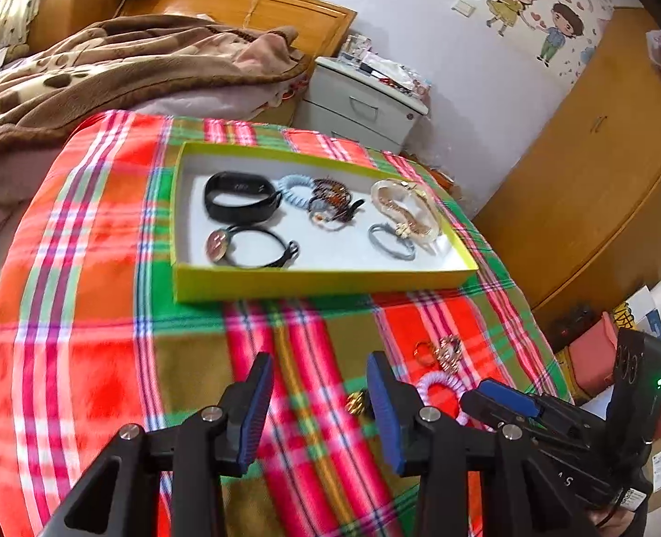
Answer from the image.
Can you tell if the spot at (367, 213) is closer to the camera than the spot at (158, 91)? yes
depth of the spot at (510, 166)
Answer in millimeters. 1203 millimeters
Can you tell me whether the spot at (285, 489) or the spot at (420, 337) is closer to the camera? the spot at (285, 489)
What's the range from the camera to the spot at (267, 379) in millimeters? 101 millimeters
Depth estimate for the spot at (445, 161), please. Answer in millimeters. 1284 millimeters
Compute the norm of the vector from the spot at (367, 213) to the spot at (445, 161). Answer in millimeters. 1221 millimeters
